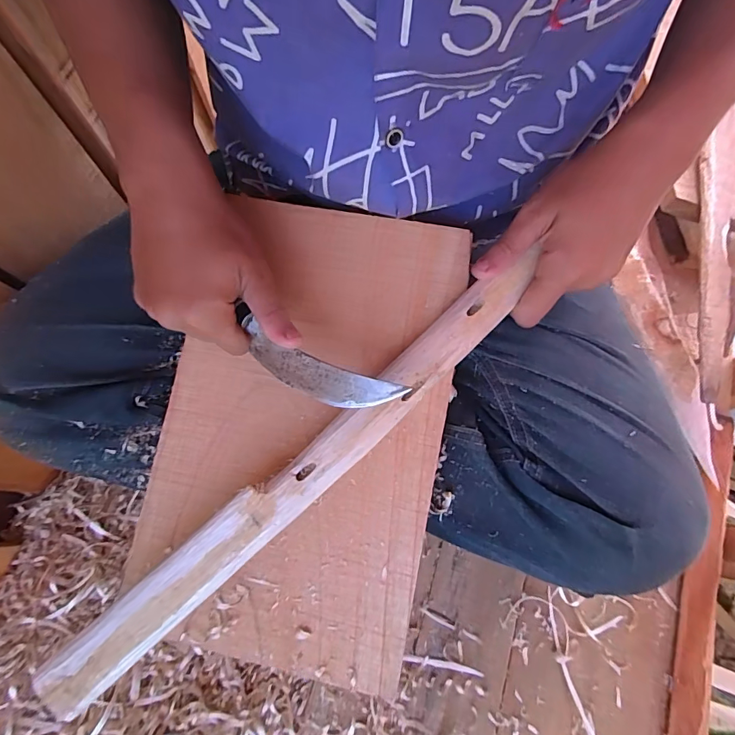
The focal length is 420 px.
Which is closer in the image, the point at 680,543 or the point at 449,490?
the point at 680,543

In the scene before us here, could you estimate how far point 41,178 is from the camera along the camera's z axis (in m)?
0.36

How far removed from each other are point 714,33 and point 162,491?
1.497ft

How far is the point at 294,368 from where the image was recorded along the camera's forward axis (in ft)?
0.86

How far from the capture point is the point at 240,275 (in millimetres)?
259

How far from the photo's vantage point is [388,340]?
0.31 metres

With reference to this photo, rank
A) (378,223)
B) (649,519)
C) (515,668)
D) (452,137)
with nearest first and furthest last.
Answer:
(649,519)
(452,137)
(378,223)
(515,668)

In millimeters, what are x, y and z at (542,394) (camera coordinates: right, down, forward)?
(118, 18, 286)

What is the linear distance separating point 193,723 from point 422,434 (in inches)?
13.74

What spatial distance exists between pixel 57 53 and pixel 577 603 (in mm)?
685

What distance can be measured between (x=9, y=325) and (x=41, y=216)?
11.1cm

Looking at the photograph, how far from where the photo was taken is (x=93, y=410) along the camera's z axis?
309mm

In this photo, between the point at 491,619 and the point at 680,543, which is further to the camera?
the point at 491,619

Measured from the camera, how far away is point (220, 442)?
314mm

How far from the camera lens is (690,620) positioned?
1.388 ft

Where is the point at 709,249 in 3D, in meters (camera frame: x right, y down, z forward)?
(0.394, -0.136, 0.489)

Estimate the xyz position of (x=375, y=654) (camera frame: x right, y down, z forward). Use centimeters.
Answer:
(0.6, 19.1, 28.3)

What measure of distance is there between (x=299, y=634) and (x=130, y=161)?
0.32m

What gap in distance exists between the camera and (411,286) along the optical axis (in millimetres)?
312

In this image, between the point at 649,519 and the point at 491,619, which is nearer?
the point at 649,519

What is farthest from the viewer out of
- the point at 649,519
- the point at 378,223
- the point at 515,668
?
the point at 515,668

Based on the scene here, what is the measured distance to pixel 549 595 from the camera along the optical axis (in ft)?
1.43

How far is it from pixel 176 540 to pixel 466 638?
0.30m
